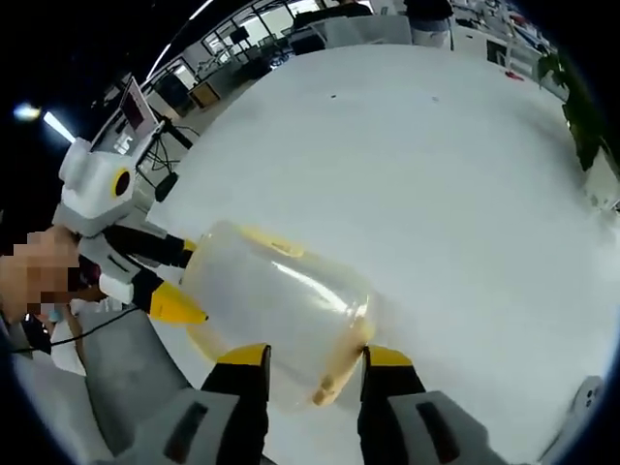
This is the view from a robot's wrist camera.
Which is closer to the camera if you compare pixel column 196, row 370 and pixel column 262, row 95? Pixel column 196, row 370.
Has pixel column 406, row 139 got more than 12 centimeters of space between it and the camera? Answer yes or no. Yes.
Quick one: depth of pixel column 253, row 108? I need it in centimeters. About 47.6 centimeters.
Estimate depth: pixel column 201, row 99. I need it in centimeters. About 337.5 centimeters.
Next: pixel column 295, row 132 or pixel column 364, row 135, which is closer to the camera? Pixel column 364, row 135.
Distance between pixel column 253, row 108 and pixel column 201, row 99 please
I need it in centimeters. About 494.6 centimeters.
